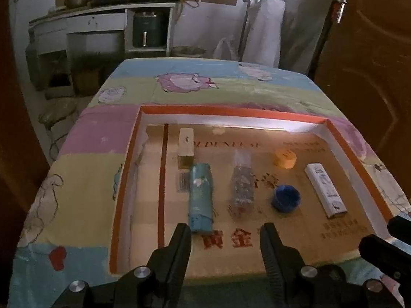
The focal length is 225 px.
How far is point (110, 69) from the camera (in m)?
1.536
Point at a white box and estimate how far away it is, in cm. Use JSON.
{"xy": [324, 190], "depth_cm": 25.2}
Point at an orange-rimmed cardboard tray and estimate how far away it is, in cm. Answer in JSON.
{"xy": [125, 167], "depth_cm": 20.9}
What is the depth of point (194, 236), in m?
0.201
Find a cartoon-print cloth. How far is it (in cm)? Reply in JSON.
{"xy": [83, 179], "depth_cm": 22.0}
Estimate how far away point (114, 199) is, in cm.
21.2
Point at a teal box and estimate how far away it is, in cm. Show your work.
Pixel: (201, 196)
Edge pixels: (189, 198), (212, 198)
Size in the image = 212 − 189 = 23 px
Actual size ≈ 2.3 cm
Depth = focal length × actual size / size in the image = 225 × 2.3 / 23 = 22.5 cm
